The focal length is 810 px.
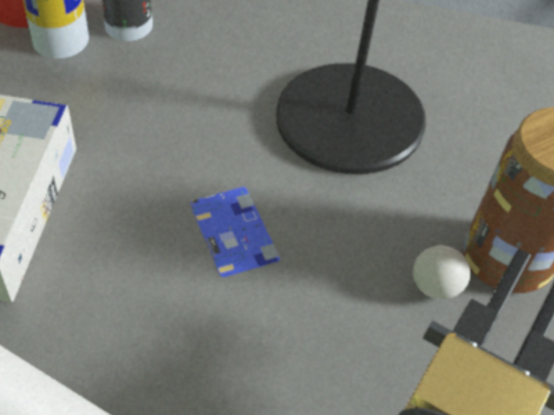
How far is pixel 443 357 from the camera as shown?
0.517m

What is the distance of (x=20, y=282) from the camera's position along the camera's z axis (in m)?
0.656

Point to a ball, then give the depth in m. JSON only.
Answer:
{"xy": [441, 271], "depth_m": 0.651}

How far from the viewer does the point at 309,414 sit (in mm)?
610

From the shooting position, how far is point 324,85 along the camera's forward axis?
2.647 ft

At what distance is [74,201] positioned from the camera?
716mm

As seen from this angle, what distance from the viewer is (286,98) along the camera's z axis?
2.598 feet

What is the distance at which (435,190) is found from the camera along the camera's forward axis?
752mm

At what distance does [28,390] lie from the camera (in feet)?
0.955
